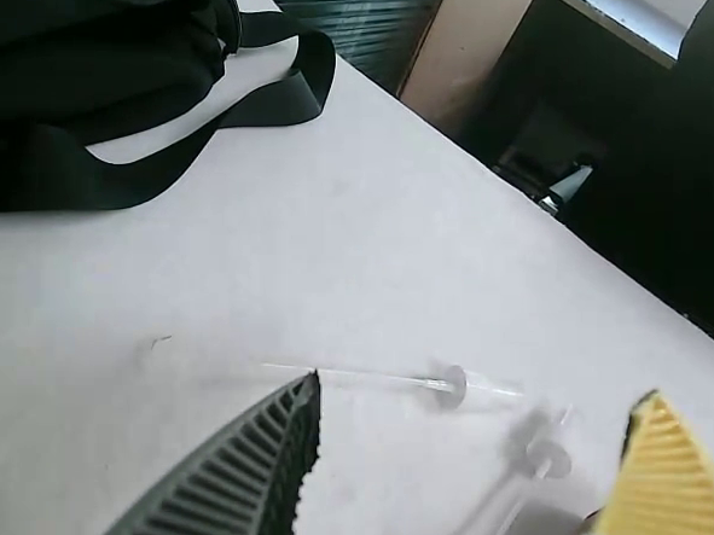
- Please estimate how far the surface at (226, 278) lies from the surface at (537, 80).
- 149.2 centimeters
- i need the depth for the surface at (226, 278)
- 29.1 centimeters
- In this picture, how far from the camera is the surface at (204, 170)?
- 33.9 centimeters
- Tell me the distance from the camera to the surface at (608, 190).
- 59.1 centimeters
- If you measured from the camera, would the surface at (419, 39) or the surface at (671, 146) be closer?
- the surface at (671, 146)
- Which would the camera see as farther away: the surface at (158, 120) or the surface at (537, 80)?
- the surface at (537, 80)
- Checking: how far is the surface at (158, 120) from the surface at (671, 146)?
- 45.8 centimeters
